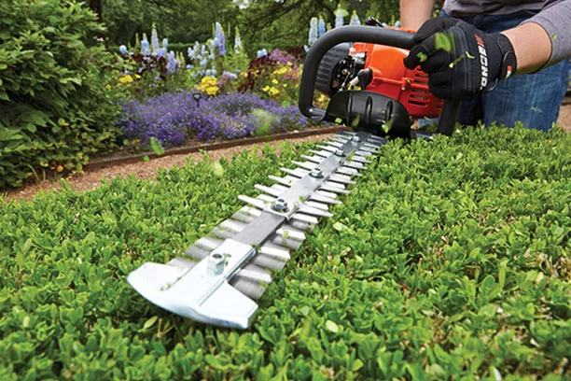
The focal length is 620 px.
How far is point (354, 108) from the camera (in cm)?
104.7
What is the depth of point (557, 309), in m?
0.634
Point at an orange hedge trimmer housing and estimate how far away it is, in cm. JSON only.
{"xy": [399, 79], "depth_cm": 111.6}
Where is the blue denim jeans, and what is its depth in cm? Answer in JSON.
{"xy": [517, 89], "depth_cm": 138.0}
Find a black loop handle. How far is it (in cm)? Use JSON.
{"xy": [369, 38], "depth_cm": 95.5}
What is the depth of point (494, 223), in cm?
77.2
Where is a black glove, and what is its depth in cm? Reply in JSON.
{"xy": [460, 58], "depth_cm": 91.4}
